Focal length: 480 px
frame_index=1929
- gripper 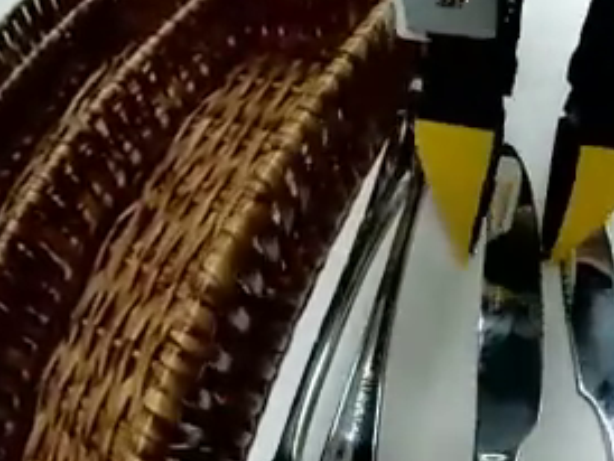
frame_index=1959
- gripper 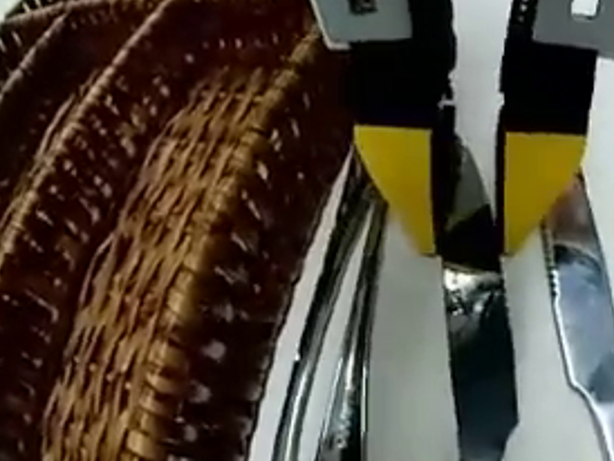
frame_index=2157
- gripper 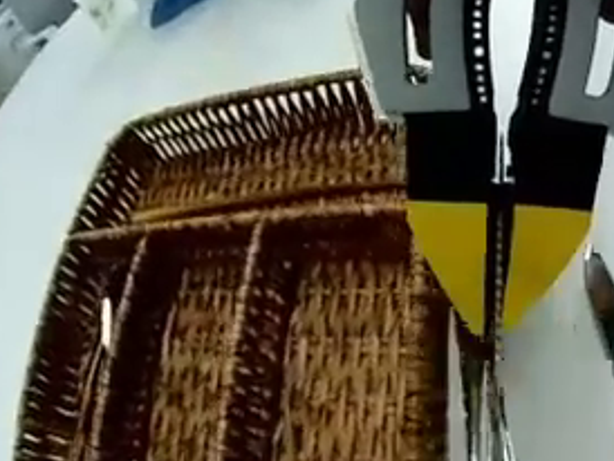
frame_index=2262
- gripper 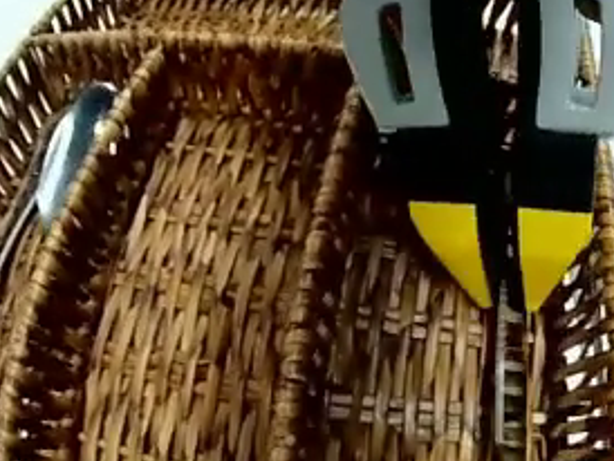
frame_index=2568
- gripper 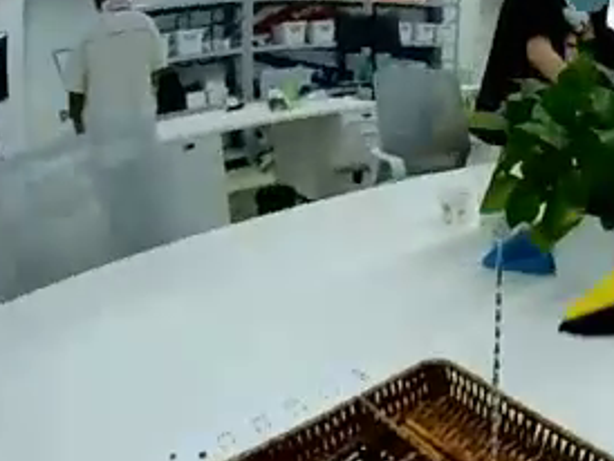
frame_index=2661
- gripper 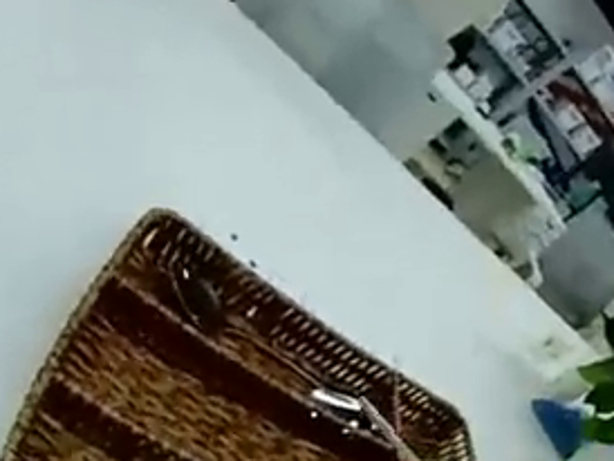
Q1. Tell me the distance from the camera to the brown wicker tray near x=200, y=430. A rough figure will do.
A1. 30 cm

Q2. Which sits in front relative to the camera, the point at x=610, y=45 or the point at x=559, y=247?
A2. the point at x=559, y=247

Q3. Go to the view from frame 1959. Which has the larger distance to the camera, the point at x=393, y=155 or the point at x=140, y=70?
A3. the point at x=140, y=70

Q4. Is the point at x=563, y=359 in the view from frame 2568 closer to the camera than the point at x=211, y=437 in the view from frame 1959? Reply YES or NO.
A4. NO

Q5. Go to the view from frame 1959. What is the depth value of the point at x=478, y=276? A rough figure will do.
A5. 14 cm

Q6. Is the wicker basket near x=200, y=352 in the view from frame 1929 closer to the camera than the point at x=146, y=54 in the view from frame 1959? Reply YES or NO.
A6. YES

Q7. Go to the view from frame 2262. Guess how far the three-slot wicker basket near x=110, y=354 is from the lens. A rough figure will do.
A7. 16 cm

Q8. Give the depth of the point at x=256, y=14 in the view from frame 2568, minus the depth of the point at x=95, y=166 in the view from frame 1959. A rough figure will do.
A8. 412 cm

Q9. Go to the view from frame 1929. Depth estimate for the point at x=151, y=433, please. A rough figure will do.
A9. 9 cm

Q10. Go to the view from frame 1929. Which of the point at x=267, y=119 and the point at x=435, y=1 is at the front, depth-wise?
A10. the point at x=435, y=1

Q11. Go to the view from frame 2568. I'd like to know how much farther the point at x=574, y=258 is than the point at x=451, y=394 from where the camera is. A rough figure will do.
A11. 17 cm

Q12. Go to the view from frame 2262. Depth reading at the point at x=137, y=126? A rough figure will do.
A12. 17 cm

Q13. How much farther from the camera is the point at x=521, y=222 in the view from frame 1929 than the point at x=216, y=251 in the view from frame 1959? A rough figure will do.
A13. 4 cm

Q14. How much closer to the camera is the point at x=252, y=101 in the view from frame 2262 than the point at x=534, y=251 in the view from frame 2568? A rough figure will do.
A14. 47 cm

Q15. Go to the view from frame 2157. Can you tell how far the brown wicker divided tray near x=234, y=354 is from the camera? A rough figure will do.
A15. 20 cm

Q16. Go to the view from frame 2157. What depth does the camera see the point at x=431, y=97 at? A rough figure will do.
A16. 10 cm

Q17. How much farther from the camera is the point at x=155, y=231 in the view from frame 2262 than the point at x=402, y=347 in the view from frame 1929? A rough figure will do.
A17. 4 cm

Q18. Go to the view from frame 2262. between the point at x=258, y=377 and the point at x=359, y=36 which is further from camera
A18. the point at x=258, y=377

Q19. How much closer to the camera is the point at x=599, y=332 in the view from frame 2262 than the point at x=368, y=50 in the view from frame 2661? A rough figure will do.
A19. 86 cm

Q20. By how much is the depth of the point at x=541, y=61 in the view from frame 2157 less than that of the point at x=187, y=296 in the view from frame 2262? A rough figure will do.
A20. 7 cm

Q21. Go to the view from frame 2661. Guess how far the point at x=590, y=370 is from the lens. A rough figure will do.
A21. 54 cm

